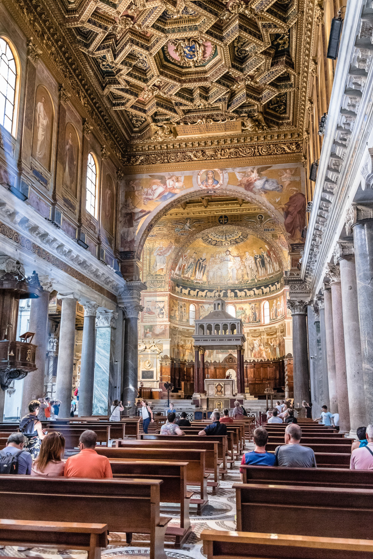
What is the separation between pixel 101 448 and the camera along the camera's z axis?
656 centimetres

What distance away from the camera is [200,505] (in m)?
6.50

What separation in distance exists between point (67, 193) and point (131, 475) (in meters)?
13.3

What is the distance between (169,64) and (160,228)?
594 inches

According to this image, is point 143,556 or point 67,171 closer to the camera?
point 143,556

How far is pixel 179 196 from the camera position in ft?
74.0

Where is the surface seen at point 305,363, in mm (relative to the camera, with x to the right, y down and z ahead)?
(5273, 3717, 21041)

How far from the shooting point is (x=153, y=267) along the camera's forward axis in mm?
33966

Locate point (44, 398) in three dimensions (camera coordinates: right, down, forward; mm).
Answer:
(-4096, 3432, 13603)

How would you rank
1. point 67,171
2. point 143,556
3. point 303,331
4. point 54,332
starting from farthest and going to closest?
point 54,332 > point 303,331 > point 67,171 > point 143,556

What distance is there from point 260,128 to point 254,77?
134 inches

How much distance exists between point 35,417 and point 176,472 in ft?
8.47

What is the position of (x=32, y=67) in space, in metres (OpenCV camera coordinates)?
(-4.67, -6.44, 14.54)

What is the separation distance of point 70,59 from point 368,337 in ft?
45.6

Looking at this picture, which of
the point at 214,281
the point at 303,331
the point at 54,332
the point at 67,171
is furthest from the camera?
the point at 214,281

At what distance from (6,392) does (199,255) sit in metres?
19.9

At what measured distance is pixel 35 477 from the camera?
3.99 meters

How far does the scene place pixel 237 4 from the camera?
1488 cm

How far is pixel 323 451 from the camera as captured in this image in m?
7.60

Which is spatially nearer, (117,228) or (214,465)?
(214,465)

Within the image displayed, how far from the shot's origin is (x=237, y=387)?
28637 mm

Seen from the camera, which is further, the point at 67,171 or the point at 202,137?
the point at 202,137

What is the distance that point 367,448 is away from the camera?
5.23 meters
